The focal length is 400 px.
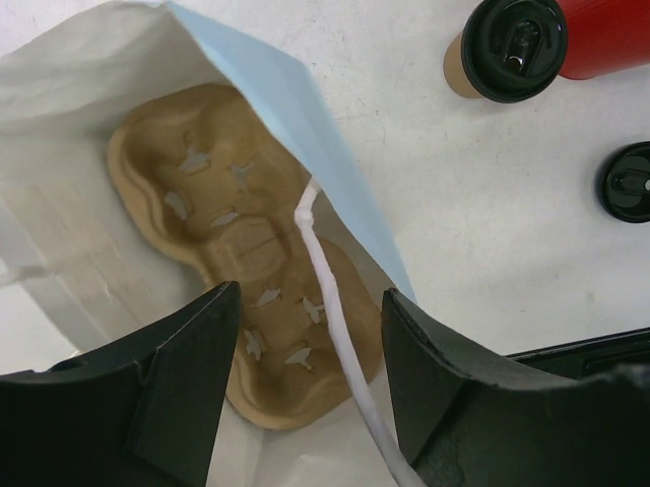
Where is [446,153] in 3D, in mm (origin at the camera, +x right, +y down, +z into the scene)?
(135, -103, 436)

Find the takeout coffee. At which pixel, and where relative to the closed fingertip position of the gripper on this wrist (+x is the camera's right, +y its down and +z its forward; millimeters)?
(505, 51), offset (151, -175, 167)

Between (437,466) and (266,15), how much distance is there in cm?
42.4

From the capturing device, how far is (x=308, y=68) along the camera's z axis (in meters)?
0.40

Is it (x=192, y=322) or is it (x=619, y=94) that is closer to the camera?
(x=192, y=322)

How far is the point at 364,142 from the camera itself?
427mm

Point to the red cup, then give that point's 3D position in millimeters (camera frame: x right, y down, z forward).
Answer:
(609, 36), at (244, -180, 335)

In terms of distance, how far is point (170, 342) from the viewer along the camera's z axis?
0.290ft

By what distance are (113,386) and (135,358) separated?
0.049 ft

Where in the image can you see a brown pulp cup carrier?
(234, 264)

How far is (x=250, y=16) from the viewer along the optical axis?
391 mm

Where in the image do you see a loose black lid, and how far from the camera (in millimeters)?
(630, 183), 445 millimeters

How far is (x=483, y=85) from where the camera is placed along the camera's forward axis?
327 millimetres

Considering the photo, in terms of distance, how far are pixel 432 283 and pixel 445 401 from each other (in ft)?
1.36

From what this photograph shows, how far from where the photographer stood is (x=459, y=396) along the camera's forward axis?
0.206ft

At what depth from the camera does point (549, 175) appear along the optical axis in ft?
1.48

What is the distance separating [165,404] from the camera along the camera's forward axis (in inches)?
3.26

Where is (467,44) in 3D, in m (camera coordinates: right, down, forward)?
(0.118, -0.166, 0.321)

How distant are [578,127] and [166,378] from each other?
0.50m

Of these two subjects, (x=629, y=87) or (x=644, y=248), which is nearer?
(x=629, y=87)

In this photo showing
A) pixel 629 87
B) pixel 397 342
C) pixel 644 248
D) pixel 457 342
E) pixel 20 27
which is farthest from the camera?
pixel 644 248
